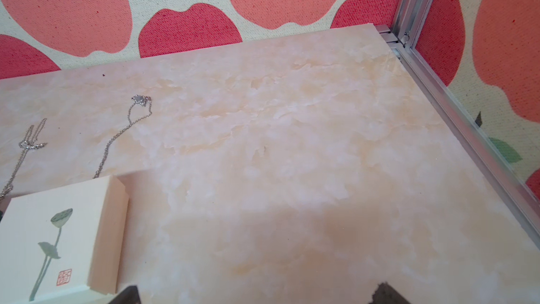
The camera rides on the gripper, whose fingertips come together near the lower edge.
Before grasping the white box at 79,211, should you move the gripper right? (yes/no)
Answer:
No.
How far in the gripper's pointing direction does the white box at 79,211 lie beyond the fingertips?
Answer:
The white box at 79,211: 8.9 cm.
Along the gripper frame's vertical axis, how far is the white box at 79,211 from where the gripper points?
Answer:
The gripper should go 2.8 cm down.
